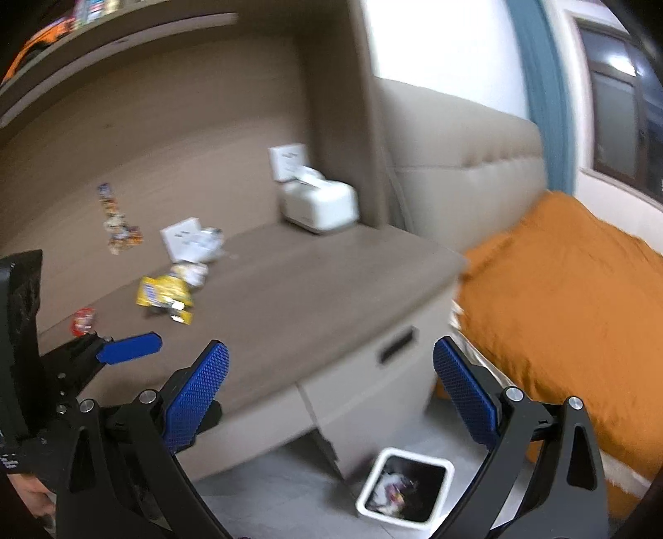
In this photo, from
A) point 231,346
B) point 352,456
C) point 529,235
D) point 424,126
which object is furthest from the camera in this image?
point 529,235

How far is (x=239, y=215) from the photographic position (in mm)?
572

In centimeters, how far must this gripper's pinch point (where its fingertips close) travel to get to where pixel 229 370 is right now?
18.4

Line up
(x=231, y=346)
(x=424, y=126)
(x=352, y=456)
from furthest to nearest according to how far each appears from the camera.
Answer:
(x=424, y=126)
(x=352, y=456)
(x=231, y=346)

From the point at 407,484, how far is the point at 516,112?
2242 mm

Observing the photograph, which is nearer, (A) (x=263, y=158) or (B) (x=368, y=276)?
(B) (x=368, y=276)

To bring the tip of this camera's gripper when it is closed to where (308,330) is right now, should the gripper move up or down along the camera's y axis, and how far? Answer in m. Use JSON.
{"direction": "down", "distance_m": 0.032}

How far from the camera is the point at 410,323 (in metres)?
0.360

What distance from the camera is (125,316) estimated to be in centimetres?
35.9

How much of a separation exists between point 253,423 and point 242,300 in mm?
179

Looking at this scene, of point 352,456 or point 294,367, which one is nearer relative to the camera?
point 294,367

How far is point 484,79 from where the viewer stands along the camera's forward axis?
2.862 feet

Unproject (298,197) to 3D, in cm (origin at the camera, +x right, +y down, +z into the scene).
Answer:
(-6.8, -16.0, 52.6)

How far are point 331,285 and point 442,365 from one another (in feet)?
0.905

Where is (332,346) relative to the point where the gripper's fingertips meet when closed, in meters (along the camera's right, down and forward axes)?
(0.002, 0.044, 0.143)

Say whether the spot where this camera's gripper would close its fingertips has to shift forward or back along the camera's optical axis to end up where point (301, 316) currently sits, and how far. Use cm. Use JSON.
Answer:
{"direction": "forward", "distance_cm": 19.0}

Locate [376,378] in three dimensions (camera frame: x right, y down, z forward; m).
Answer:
(0.075, 0.172, 0.383)

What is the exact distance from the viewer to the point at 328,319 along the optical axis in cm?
31.0

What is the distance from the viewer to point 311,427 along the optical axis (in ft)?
1.129

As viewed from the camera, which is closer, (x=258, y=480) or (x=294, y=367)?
(x=294, y=367)

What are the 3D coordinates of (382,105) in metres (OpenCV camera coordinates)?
(0.139, -0.439, 0.558)

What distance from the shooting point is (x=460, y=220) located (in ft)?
2.326

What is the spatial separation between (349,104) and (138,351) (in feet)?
1.675

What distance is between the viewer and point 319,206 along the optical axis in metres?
0.489

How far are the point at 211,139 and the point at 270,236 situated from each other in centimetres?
26.4

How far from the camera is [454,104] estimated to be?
637mm

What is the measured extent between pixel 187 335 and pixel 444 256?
418 millimetres
